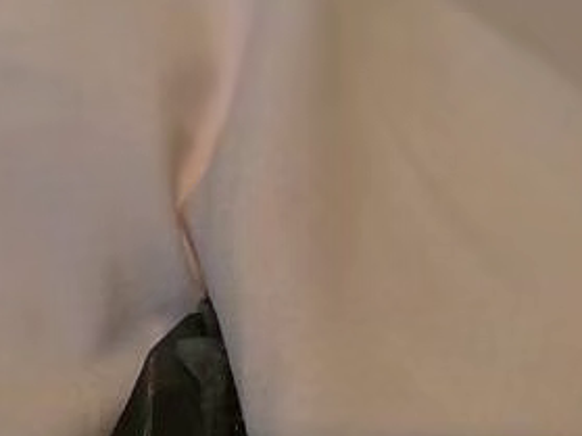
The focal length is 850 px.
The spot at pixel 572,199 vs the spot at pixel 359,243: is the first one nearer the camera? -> No.
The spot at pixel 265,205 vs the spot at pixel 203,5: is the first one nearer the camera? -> Yes.
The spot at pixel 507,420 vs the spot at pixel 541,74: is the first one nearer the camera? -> Yes.
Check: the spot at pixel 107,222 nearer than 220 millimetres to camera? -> Yes.
